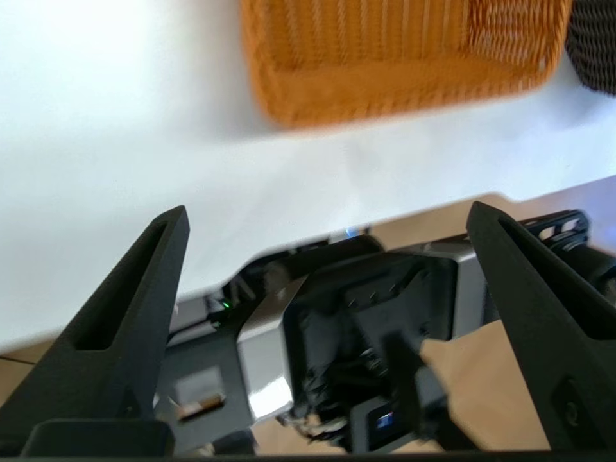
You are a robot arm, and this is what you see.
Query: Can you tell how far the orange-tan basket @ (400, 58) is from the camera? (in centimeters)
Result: 40.2 cm.
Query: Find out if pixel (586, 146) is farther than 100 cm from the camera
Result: No.
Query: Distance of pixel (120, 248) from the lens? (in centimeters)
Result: 35.9 cm.
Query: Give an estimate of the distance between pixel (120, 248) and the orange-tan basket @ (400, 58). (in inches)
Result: 12.4 in.
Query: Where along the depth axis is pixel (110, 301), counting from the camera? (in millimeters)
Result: 88 mm.
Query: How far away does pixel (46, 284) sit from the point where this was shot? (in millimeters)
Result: 343 mm.
